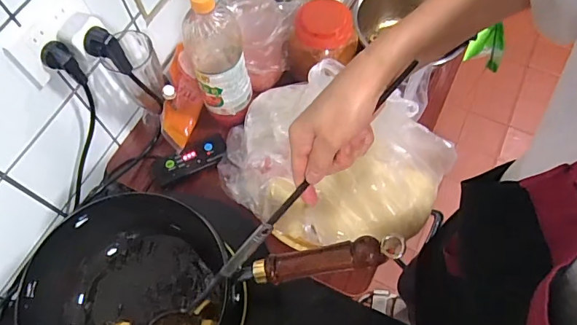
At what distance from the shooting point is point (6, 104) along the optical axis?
21.75 inches

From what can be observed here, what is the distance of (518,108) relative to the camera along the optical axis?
1.584 meters

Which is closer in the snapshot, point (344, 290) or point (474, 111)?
point (344, 290)

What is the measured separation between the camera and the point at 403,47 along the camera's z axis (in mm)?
366

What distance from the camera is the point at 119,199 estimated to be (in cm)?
57.3

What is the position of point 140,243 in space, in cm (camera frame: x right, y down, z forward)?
(-20.1, 11.0, 59.4)

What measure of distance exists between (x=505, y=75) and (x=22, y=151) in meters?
1.539

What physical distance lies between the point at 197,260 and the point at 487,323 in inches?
16.50

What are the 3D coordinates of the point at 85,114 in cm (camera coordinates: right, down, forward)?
(-31.4, -7.5, 67.7)

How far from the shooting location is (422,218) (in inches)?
25.66

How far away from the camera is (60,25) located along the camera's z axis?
55.7 centimetres

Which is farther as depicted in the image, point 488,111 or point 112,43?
point 488,111

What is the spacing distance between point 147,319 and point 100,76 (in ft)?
1.218

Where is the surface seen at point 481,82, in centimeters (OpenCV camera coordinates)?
(69.2, -28.6, 157.3)

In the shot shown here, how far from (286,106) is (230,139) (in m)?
0.129

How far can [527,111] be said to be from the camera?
1575 mm

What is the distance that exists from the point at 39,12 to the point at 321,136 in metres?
0.399

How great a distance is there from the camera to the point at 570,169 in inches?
10.11

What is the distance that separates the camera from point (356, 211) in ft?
2.088

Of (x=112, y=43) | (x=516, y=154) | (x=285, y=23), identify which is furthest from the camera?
(x=516, y=154)

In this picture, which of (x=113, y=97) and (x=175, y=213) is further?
(x=113, y=97)

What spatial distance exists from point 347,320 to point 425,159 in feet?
0.909

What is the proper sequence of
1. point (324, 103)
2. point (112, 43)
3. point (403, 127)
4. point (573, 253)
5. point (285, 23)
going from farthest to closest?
point (285, 23) → point (403, 127) → point (112, 43) → point (324, 103) → point (573, 253)
